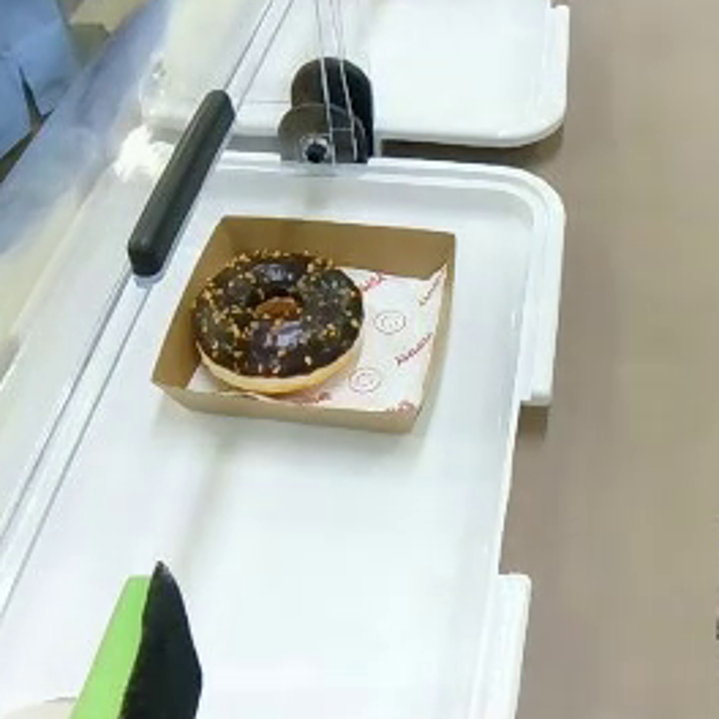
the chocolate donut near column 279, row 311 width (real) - 92mm
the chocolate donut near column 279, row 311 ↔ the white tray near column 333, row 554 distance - 149mm
